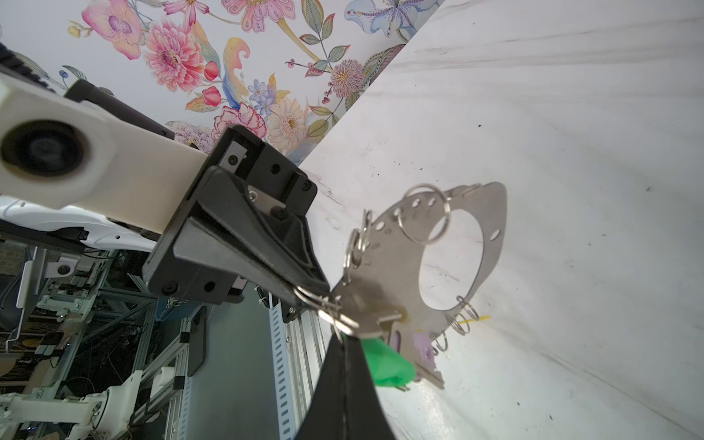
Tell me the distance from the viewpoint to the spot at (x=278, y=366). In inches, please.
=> Approximately 17.7 in.
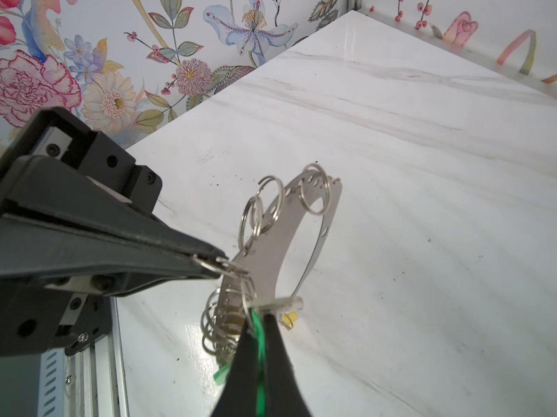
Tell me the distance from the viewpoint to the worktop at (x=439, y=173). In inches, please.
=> Approximately 13.7 in.
